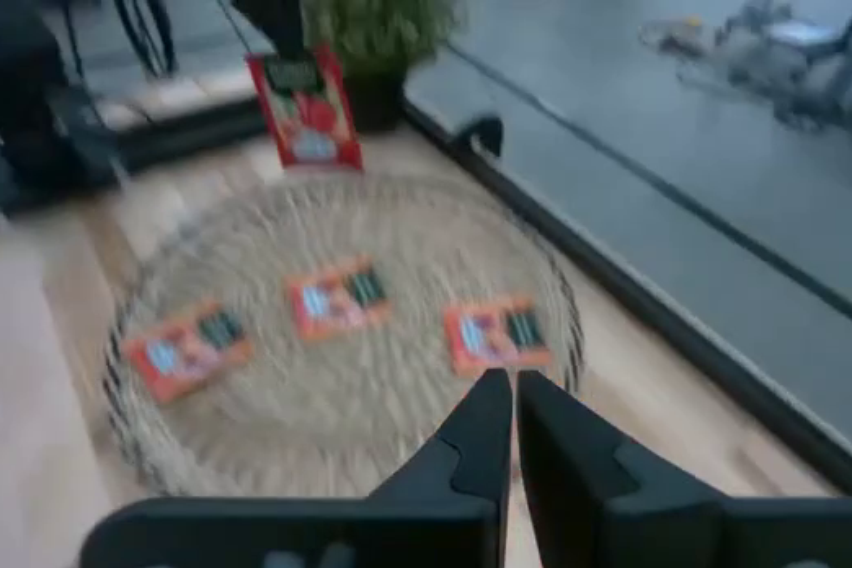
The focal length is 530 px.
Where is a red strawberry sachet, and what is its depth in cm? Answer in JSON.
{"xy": [299, 84], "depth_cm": 49.7}
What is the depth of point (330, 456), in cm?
35.0
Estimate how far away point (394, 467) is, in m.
0.35
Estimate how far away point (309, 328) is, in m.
0.41
